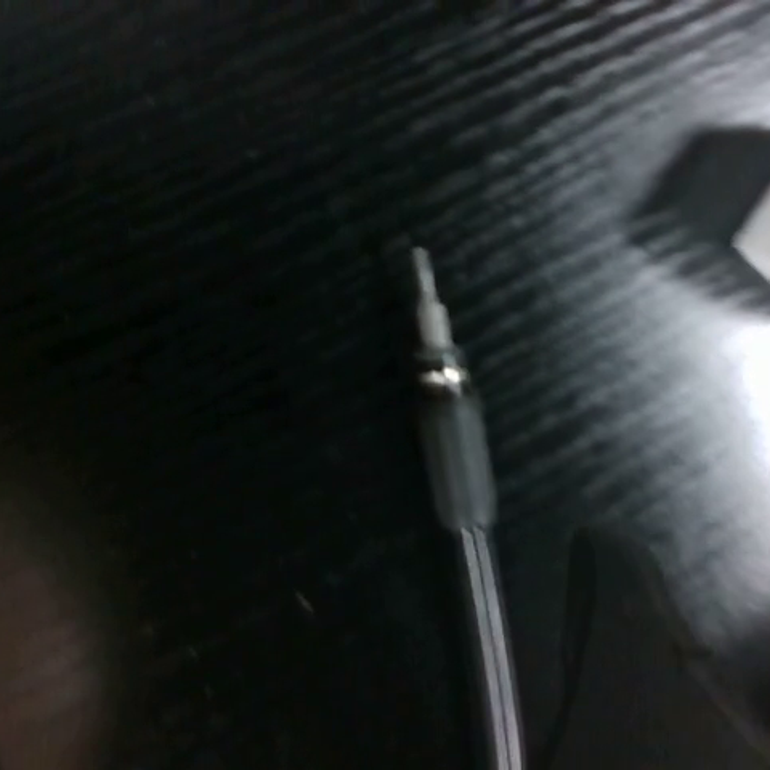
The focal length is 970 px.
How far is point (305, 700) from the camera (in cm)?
19.2
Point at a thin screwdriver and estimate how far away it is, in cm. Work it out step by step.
Location: (453, 433)
Edge pixels: (437, 513), (497, 503)
Size in pixels = √((497 − 437)² + (513 − 503)²) = 61 px
Real size ≈ 1.2 cm
Distance = focal length × real size ÷ size in pixels = 970 × 1.2 ÷ 61 = 19.1 cm
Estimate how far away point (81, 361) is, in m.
0.170
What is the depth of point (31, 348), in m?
0.168
